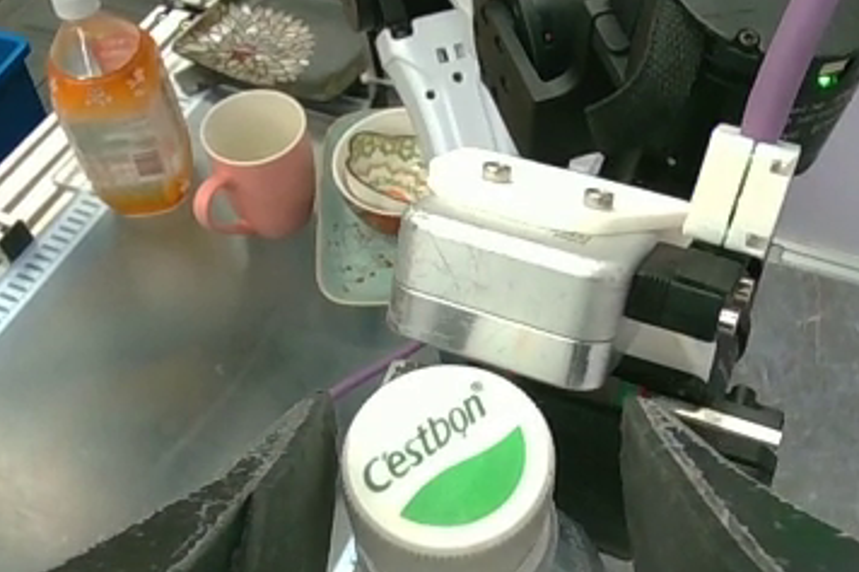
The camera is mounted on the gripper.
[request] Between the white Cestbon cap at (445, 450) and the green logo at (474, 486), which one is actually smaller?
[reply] the green logo
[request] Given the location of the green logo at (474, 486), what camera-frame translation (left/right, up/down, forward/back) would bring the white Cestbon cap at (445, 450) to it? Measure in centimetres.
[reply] right: 0.4 cm, down: 0.5 cm and back: 0.4 cm
